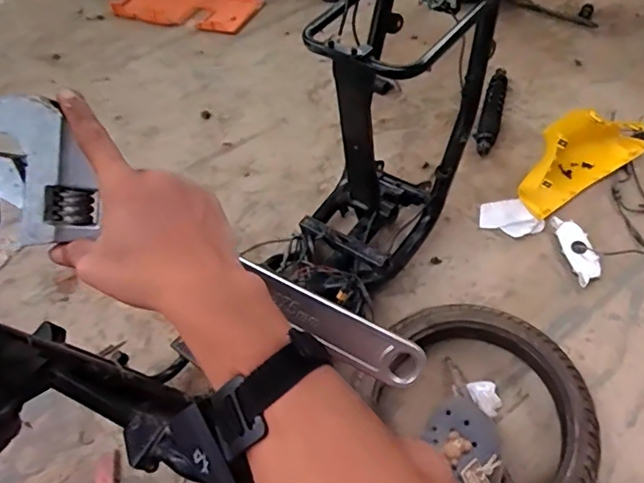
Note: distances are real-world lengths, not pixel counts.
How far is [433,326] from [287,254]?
299mm

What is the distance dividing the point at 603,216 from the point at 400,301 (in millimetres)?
437

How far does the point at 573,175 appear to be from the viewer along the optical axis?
3.543ft

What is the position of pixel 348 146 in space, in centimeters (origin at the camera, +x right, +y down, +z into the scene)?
(4.7, -15.9, 90.5)

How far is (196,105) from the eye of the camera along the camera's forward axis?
131.3 cm

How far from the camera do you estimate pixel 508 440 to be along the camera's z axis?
2.675 feet

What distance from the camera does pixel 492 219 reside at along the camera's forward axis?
1.04 meters

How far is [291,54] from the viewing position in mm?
1438

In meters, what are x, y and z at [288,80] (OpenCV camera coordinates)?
(-0.082, -0.415, 1.398)

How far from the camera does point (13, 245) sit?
1.10 meters

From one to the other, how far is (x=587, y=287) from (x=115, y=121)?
1054 millimetres

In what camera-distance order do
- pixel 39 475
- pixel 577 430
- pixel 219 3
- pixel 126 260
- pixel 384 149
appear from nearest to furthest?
1. pixel 126 260
2. pixel 577 430
3. pixel 39 475
4. pixel 384 149
5. pixel 219 3

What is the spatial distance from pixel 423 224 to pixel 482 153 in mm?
284

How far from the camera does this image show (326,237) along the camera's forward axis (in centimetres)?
96.7

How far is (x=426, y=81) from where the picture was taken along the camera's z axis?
1.31m

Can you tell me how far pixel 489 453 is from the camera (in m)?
0.71

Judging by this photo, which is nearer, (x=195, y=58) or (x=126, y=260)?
(x=126, y=260)

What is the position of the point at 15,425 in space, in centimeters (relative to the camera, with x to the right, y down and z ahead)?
(-29.3, 17.7, 57.0)

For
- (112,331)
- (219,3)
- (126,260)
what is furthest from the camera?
(219,3)

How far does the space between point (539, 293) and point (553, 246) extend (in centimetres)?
10.8

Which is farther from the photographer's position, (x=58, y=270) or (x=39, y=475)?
(x=58, y=270)

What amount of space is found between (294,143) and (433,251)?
0.45m

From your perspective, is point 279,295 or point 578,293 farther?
point 578,293
